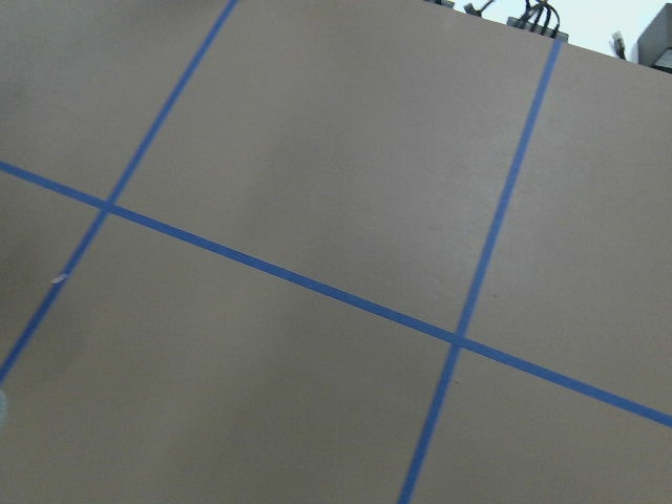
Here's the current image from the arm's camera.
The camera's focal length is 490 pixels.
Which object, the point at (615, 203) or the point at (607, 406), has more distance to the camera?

The point at (615, 203) is the farther one.

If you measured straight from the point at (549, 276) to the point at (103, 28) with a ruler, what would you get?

60.4 centimetres

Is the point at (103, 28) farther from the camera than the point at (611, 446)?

Yes.

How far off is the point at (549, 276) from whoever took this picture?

Approximately 49.8 centimetres.

